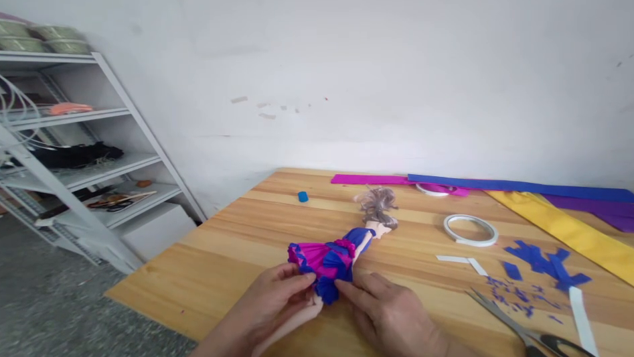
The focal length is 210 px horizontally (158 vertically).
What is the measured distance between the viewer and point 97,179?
2.951 feet

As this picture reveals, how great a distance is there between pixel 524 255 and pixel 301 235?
1.407 feet

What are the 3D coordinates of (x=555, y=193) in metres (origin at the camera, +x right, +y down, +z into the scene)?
(0.596, 0.050, 0.506)

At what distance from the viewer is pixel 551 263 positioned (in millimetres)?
370

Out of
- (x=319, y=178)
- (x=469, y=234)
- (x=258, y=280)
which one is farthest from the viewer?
(x=319, y=178)

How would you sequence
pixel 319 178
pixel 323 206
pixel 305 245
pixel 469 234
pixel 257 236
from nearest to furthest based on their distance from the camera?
1. pixel 305 245
2. pixel 469 234
3. pixel 257 236
4. pixel 323 206
5. pixel 319 178

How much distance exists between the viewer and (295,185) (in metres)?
0.711

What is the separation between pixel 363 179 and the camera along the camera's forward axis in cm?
69.3

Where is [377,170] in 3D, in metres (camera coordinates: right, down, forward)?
(0.209, -0.037, 0.711)

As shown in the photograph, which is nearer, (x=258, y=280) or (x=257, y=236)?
(x=258, y=280)

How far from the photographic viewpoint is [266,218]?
23.03 inches

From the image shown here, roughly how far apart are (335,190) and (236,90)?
561 mm

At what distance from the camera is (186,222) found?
1299 mm

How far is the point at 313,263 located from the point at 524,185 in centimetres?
60.9

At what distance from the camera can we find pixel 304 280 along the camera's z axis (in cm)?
31.8

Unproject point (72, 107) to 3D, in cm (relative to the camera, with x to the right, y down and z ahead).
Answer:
(-96.0, -37.3, 82.8)

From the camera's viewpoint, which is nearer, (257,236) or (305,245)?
(305,245)

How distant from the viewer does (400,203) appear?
0.569m

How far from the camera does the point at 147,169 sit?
4.519ft

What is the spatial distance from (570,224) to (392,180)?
38.3 centimetres

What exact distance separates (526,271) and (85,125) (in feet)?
6.126

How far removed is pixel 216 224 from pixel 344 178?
0.404 meters

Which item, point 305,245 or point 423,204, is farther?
point 423,204
